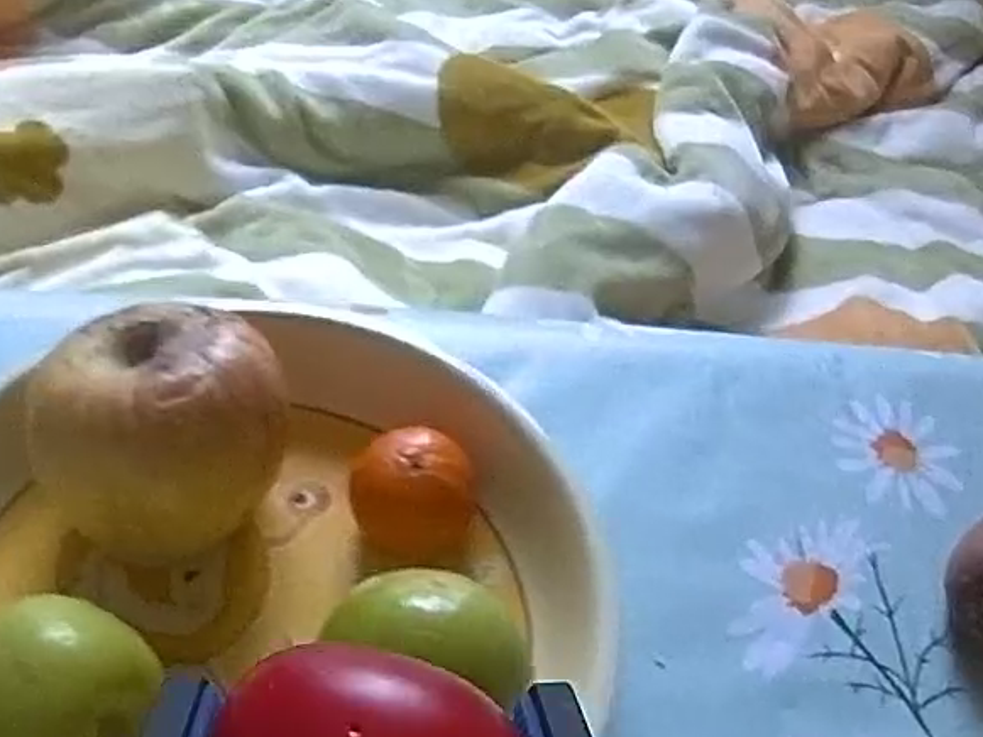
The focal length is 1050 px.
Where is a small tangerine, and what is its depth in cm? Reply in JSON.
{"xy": [411, 489], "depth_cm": 28.3}
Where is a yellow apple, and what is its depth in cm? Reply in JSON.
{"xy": [156, 431], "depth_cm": 25.2}
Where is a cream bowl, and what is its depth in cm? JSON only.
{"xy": [572, 524], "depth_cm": 28.0}
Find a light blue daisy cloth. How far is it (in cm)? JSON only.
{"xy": [716, 457], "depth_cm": 34.1}
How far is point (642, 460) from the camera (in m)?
0.338
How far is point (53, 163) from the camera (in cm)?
67.8
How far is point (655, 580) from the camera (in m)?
0.308
